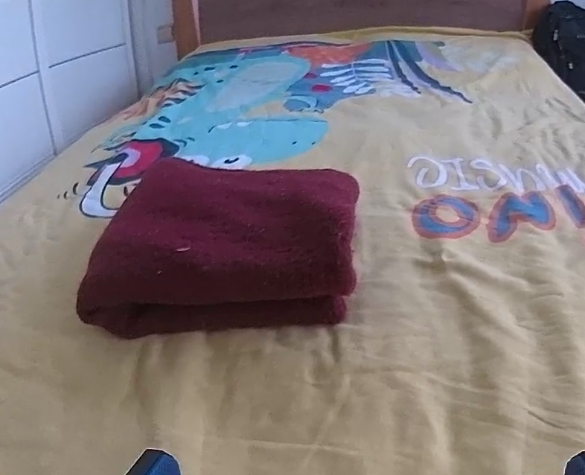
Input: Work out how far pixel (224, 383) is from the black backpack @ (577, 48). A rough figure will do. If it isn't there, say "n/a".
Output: ~177 cm.
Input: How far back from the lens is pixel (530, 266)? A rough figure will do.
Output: ~40 cm.
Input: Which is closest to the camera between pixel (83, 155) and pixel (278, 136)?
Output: Pixel (278, 136).
